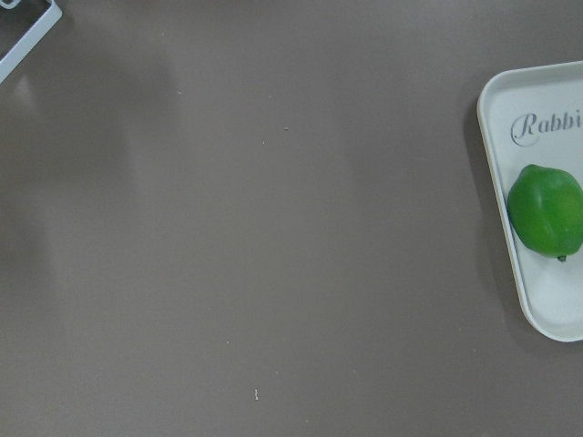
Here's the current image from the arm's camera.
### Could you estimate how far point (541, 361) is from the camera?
34.9 centimetres

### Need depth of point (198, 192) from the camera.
34.1 centimetres

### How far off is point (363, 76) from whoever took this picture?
36.7 centimetres

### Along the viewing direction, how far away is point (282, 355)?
33.0 centimetres

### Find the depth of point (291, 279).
33.9 centimetres

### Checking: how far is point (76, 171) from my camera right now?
33.4 centimetres

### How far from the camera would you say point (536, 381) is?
34.6 centimetres

